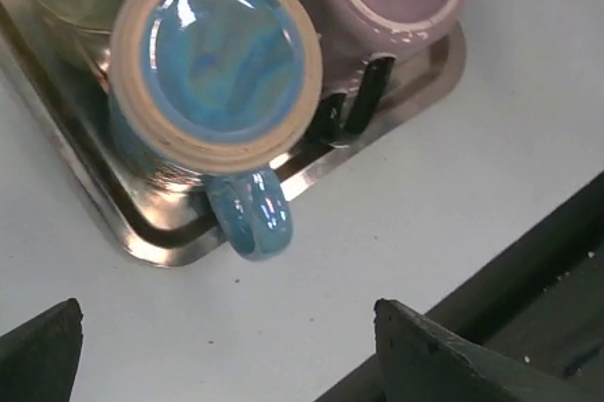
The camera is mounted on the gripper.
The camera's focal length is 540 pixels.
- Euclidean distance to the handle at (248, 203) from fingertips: 8.7 cm.
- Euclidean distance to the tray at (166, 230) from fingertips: 16.5 cm.
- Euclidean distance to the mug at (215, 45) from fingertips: 10.8 cm.
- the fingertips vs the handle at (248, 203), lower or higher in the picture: Lower.
